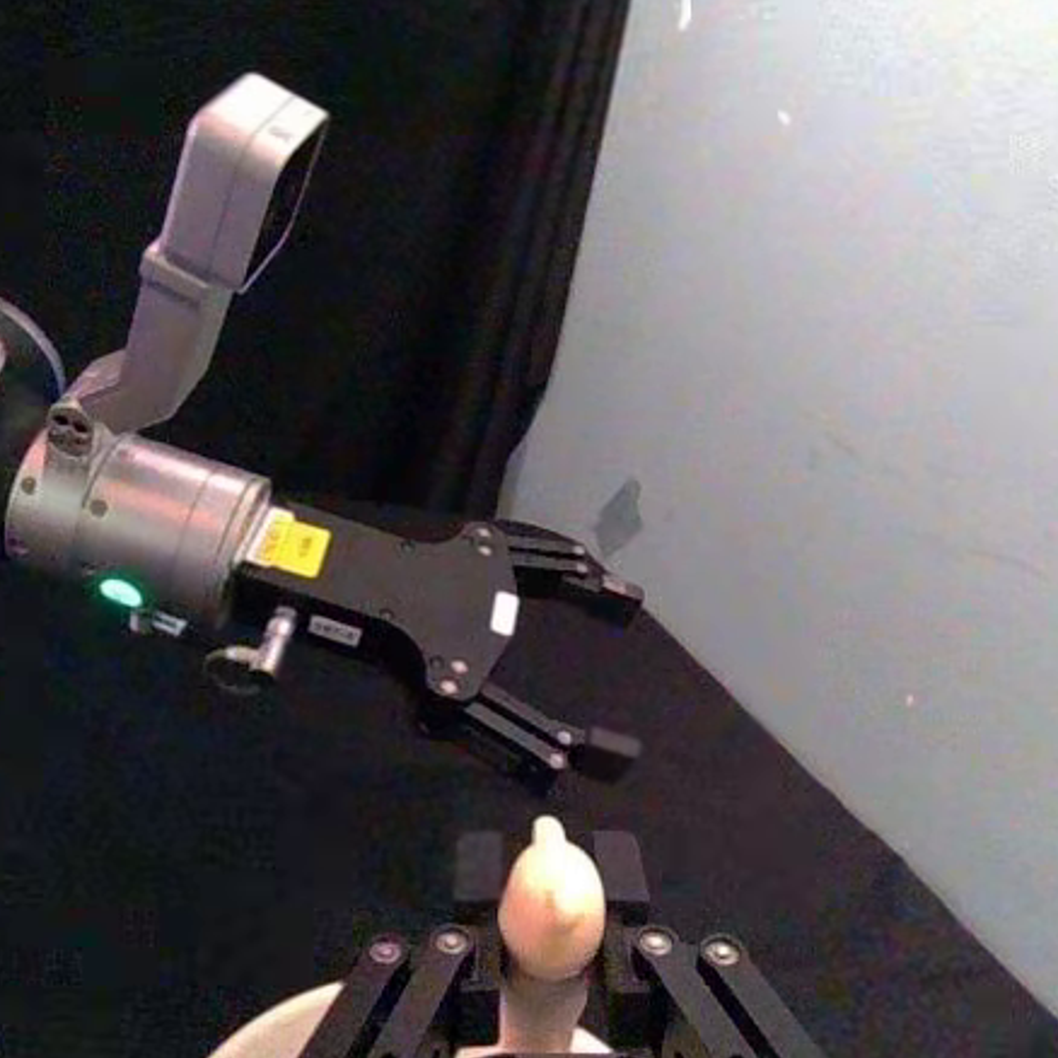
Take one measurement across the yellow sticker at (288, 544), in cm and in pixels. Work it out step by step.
Actual size: about 2.2 cm
Endpoints: (264, 534), (321, 560)
Apparent size = sqrt((321 - 264)^2 + (560 - 534)^2) = 63 px
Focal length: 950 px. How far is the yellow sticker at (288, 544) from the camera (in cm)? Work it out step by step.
Depth = focal length * actual size / apparent size = 950 * 2.2 / 63 = 33.2 cm
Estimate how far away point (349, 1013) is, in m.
0.119
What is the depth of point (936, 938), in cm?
45.1
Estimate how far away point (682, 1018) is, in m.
0.121
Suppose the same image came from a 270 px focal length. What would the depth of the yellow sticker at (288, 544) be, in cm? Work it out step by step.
Depth = focal length * actual size / apparent size = 270 * 2.2 / 63 = 9.4 cm
